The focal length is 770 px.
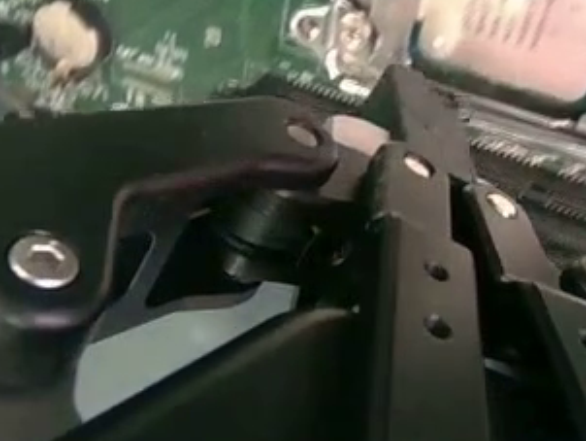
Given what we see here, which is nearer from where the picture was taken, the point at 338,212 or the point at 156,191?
the point at 156,191

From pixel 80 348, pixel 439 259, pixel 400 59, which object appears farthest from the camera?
pixel 400 59

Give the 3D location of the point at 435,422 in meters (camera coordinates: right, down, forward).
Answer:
(0.013, 0.018, 0.070)

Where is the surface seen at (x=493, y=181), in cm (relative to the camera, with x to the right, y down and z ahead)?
(5.0, -1.0, 18.7)

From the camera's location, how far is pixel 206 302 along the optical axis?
111 millimetres

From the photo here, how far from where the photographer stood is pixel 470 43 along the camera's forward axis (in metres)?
0.163

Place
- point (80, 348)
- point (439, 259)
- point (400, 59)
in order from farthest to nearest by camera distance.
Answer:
point (400, 59) > point (439, 259) > point (80, 348)

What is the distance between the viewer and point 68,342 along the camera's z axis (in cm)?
7.2

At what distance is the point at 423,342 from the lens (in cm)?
7.9

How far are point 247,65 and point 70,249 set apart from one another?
0.131 meters

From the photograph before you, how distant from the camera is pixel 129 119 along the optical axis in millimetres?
98

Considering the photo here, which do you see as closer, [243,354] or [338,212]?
[243,354]

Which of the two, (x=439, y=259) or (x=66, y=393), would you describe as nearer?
(x=66, y=393)

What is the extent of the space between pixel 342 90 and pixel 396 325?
0.119 m

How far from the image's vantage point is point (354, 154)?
123mm

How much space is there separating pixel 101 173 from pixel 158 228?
0.039 feet

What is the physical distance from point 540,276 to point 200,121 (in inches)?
2.09

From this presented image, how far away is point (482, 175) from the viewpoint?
0.188m

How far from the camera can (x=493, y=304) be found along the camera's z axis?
0.342ft

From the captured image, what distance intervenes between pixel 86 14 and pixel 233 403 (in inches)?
6.21

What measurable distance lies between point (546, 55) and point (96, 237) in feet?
0.375

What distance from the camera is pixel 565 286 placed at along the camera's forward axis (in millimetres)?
116

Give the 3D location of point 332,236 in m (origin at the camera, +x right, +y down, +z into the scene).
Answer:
(0.006, 0.002, 0.115)
